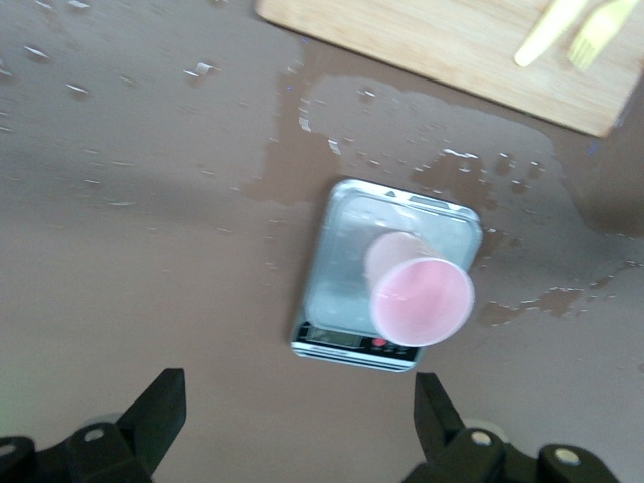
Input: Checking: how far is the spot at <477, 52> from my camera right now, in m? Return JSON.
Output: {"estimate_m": 0.326}
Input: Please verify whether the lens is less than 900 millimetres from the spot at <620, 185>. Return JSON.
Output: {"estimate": true}
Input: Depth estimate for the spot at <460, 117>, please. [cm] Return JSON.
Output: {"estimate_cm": 36.0}
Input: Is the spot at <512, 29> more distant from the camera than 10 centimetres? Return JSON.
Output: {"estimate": true}
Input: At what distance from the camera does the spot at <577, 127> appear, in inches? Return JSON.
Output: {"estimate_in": 14.3}
